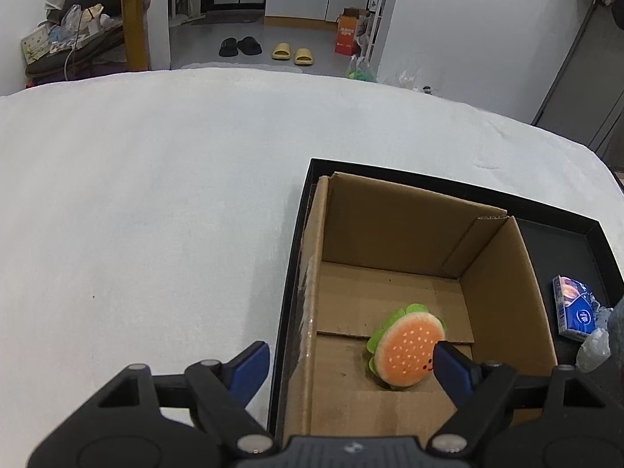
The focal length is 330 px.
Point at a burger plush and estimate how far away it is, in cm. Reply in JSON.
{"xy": [408, 349], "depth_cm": 22.1}
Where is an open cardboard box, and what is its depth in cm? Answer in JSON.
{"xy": [388, 233], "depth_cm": 25.7}
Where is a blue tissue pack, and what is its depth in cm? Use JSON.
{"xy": [575, 309], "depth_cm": 29.4}
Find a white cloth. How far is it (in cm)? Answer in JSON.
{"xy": [156, 202], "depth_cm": 31.0}
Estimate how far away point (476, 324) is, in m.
0.266
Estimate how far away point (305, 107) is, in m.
0.468
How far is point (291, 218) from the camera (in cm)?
32.8
